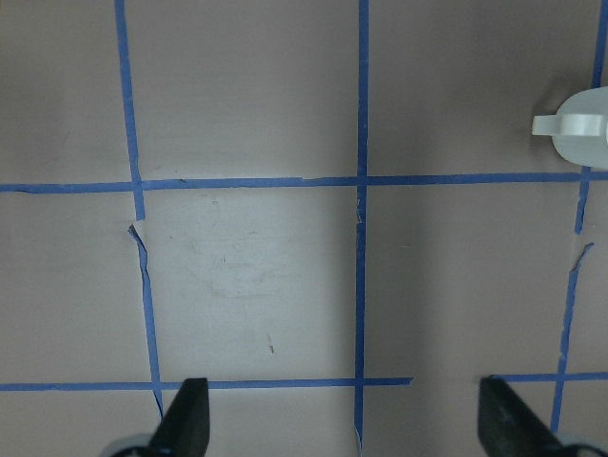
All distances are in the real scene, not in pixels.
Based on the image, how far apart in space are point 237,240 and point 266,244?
0.105ft

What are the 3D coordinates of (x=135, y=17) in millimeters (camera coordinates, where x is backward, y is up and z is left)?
(-443, 210, 168)

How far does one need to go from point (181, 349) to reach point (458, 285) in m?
0.33

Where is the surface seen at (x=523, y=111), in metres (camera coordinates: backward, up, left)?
(-0.463, 0.122, -0.229)

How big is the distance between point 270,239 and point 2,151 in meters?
0.30

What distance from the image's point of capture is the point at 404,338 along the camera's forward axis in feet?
1.70

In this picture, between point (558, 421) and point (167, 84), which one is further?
point (558, 421)

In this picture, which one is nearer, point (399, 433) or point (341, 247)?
point (341, 247)

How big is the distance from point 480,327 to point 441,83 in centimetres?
27.8

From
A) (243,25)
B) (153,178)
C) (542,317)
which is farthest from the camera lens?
(542,317)

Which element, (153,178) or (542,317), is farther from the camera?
(542,317)

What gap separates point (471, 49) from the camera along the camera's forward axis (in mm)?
450

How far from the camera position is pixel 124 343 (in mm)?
518

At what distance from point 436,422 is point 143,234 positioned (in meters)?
0.41

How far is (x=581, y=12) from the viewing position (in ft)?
1.45

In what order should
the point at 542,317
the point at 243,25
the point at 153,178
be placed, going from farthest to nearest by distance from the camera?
the point at 542,317 > the point at 153,178 > the point at 243,25

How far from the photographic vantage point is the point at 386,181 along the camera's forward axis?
1.571ft

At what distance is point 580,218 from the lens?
19.22 inches

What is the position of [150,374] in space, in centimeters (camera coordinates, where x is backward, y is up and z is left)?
(-52.7, -17.3, 18.2)

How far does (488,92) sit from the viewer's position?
45.9cm

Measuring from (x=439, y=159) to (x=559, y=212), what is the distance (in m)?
0.15

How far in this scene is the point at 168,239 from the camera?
492mm

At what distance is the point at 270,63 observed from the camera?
453mm
